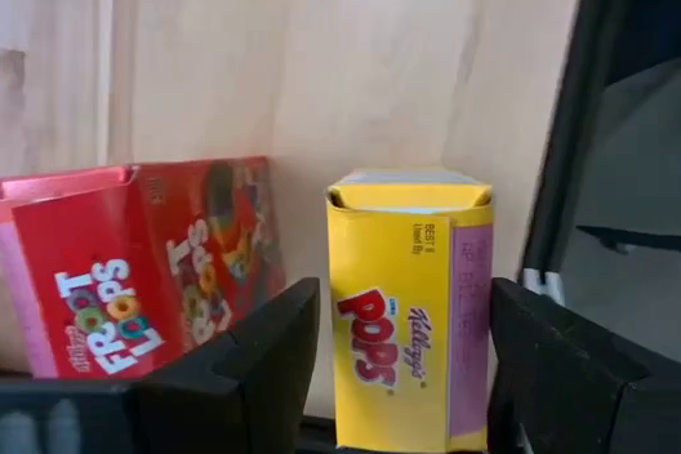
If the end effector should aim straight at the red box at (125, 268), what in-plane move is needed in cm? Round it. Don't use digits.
left: seven centimetres and up: one centimetre
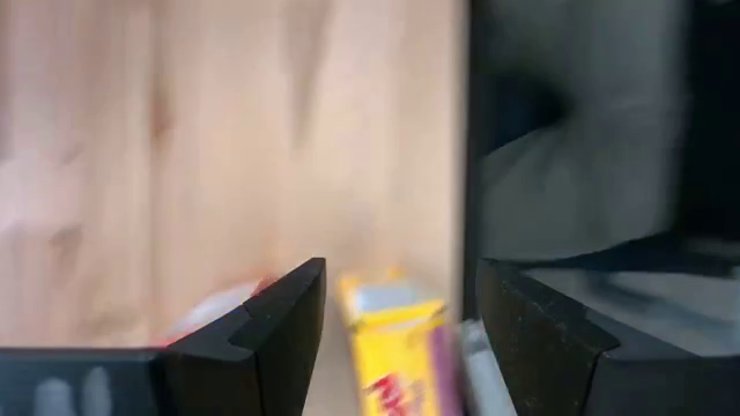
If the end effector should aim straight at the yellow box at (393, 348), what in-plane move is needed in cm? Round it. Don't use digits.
left: zero centimetres and down: six centimetres
